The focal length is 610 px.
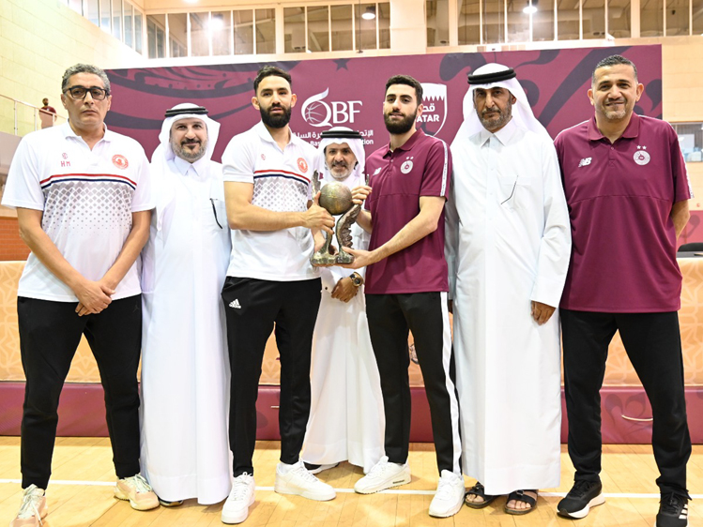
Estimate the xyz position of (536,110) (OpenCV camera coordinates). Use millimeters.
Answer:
(1837, -1524, 6110)

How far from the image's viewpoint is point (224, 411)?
2.93m

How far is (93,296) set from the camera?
2534 millimetres

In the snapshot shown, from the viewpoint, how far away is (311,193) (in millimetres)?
3030

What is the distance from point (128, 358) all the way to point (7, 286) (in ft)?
5.66

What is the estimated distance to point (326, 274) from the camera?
3177 millimetres

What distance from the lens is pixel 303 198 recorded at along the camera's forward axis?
295 centimetres

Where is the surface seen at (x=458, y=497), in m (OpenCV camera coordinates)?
(0.48, 1.05, 2.76)

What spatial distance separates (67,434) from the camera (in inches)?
154

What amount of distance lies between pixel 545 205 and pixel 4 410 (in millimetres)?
3513

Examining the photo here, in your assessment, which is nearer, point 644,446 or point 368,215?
point 368,215

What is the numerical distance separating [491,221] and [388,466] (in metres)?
1.29

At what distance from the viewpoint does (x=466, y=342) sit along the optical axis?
282 centimetres

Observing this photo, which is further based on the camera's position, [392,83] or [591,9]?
[591,9]

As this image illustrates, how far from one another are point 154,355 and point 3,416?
176 cm

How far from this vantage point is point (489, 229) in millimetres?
2733

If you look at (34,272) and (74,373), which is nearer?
(34,272)

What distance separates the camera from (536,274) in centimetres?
271

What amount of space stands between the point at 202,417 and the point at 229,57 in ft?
57.4

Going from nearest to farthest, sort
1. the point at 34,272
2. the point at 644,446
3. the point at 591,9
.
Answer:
the point at 34,272
the point at 644,446
the point at 591,9

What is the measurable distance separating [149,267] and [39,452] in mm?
916

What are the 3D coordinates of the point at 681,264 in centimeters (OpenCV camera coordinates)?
(197, 1, 367)

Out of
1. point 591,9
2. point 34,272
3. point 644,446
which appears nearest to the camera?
point 34,272
